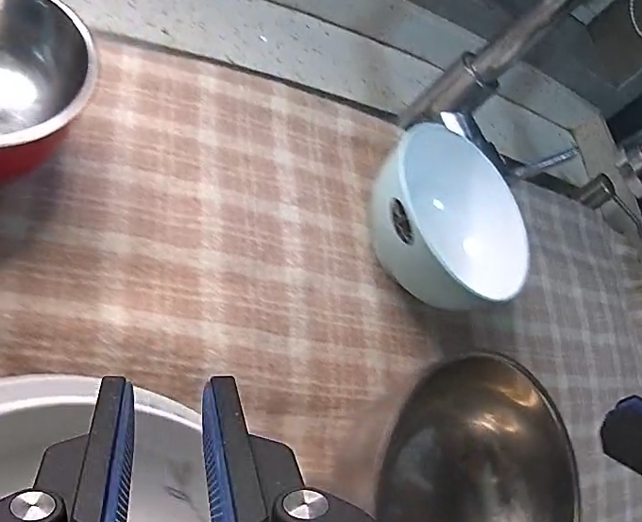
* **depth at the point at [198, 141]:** 315 mm
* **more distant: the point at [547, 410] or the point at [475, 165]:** the point at [475, 165]
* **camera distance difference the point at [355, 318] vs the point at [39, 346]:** 107 mm
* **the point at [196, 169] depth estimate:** 303 mm
